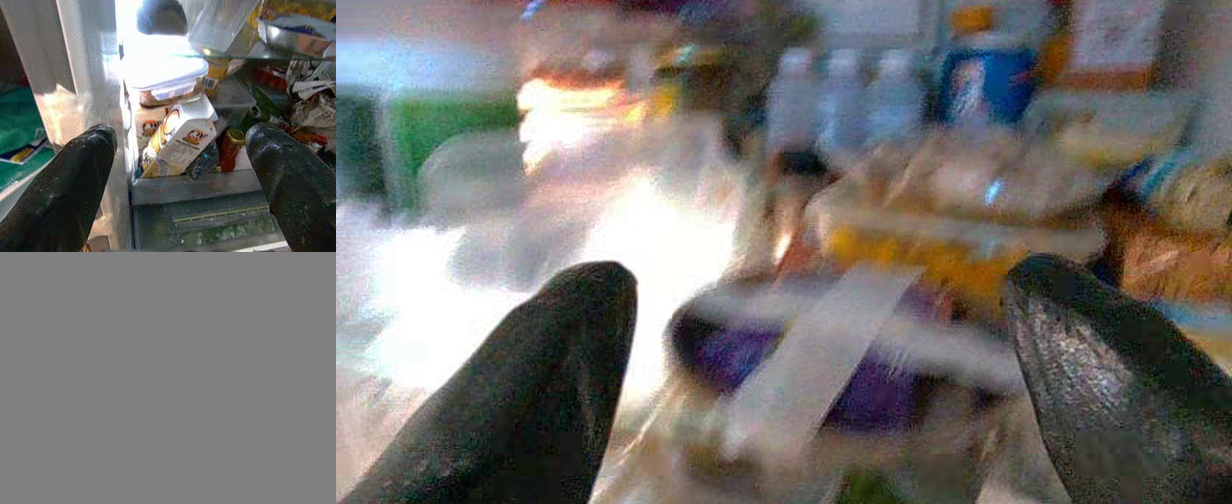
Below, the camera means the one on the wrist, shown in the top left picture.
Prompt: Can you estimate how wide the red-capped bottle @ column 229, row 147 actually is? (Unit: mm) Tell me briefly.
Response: In reality, the red-capped bottle @ column 229, row 147 is 38 mm wide.

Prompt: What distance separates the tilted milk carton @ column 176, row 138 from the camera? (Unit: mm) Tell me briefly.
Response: The tilted milk carton @ column 176, row 138 has a depth from the camera of 365 mm.

